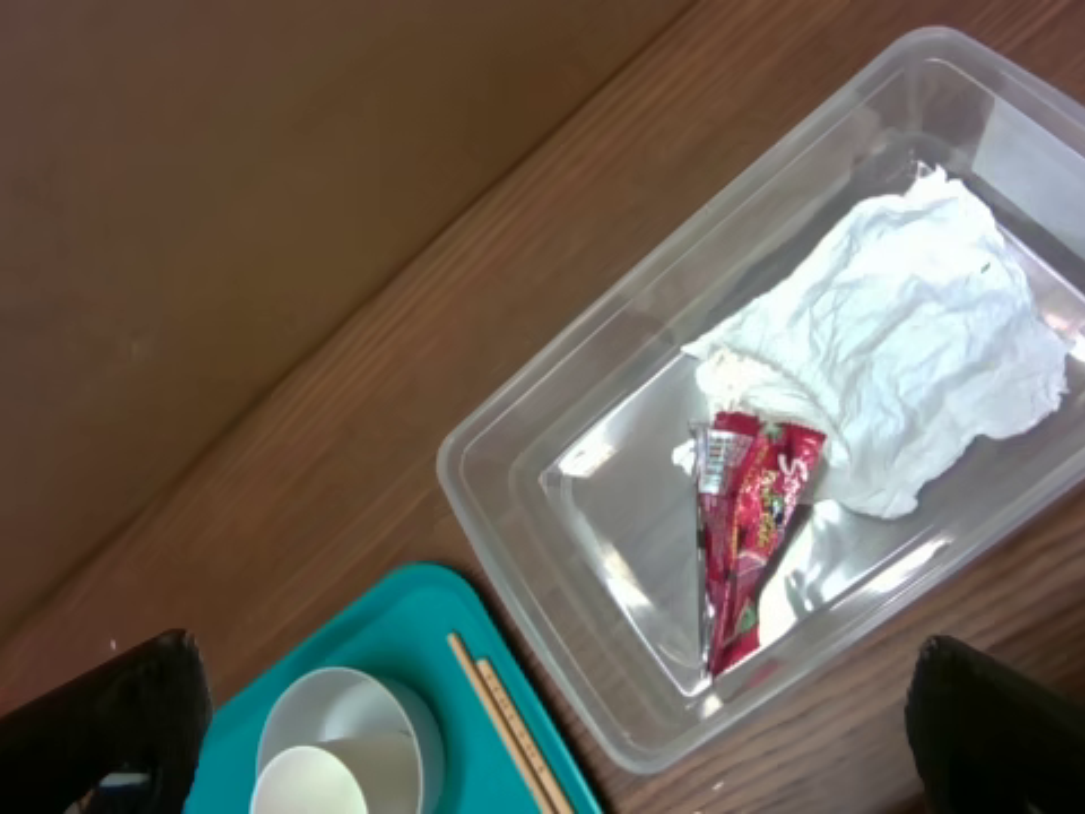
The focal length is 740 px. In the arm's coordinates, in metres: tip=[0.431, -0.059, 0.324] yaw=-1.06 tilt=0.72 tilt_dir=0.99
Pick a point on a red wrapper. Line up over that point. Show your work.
Red wrapper: pixel (758, 455)
Where the gripper would land: (788, 582)
Error right in the picture ≈ -0.006 m
Error up in the picture ≈ 0.063 m
Picture right, in the arm's axes = (cos(yaw), sin(yaw)) = (cos(-1.06), sin(-1.06)) = (0.489, -0.872)
Picture up, in the arm's axes = (-sin(yaw), cos(yaw)) = (0.872, 0.489)
Move = error right × picture right + error up × picture up = -0.006 × (0.489, -0.872) + 0.063 × (0.872, 0.489) = (0.052, 0.036) m
Target = tip + move = (0.431, -0.059) + (0.052, 0.036) = (0.483, -0.023) m
Distance to move = √(0.052² + 0.036²) = 0.063 m
Lined up before the move (within 0.02 m)? 0.063 ≥ 0.02, so no
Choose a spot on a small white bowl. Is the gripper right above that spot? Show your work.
Small white bowl: pixel (351, 711)
Where the gripper would land: (788, 582)
Error right in the picture ≈ -0.279 m
Error up in the picture ≈ -0.087 m
Picture right, in the arm's axes = (cos(yaw), sin(yaw)) = (cos(-1.06), sin(-1.06)) = (0.489, -0.872)
Picture up, in the arm's axes = (-sin(yaw), cos(yaw)) = (0.872, 0.489)
Move = error right × picture right + error up × picture up = -0.279 × (0.489, -0.872) + (-0.087) × (0.872, 0.489) = (-0.212, 0.201) m
Target = tip + move = (0.431, -0.059) + (-0.212, 0.201) = (0.219, 0.142) m
Distance to move = √((-0.212)² + 0.201²) = 0.292 m
Lined up (within 0.02 m)? 0.292 ≥ 0.02, so no
